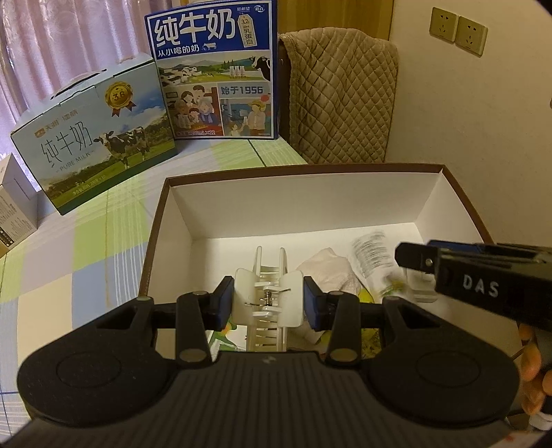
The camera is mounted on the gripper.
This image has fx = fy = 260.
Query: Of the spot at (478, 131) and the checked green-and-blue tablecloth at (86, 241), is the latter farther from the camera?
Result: No.
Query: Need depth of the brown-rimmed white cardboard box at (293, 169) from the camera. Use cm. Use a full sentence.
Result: The brown-rimmed white cardboard box at (293, 169) appears at a camera distance of 27.1 cm.
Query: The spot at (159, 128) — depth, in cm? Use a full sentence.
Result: From where the picture was taken, the spot at (159, 128) is about 41.4 cm away.
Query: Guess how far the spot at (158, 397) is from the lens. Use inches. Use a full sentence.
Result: From where the picture was taken, the spot at (158, 397) is about 1.7 in away.
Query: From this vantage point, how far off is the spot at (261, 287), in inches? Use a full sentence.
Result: The spot at (261, 287) has a depth from the camera of 5.9 in.
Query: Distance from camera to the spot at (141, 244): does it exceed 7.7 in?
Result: Yes.
